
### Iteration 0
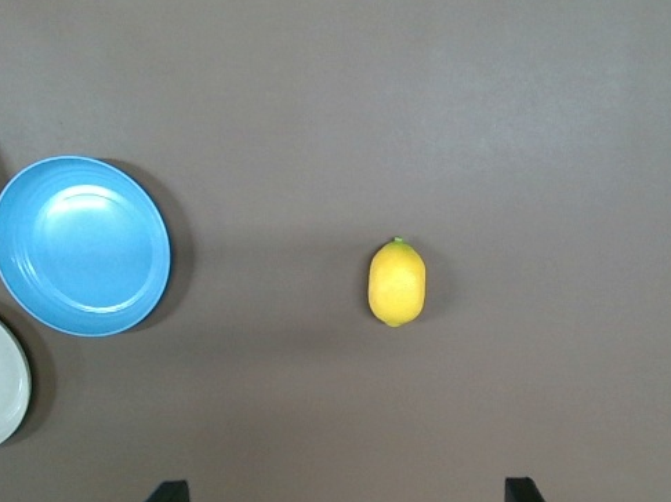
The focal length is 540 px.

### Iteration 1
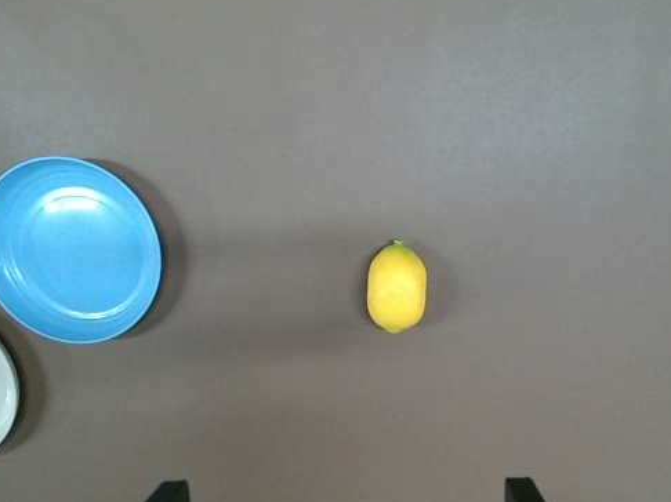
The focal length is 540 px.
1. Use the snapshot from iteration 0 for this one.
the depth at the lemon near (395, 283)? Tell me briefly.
The z-distance from the camera to the lemon near (395, 283) is 53.4 cm.
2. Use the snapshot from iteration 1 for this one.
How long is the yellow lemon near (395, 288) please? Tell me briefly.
Physically, the yellow lemon near (395, 288) is about 9.3 cm in length.
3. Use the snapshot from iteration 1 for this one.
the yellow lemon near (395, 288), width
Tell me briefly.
To grasp the yellow lemon near (395, 288), the gripper must open about 6.0 cm.
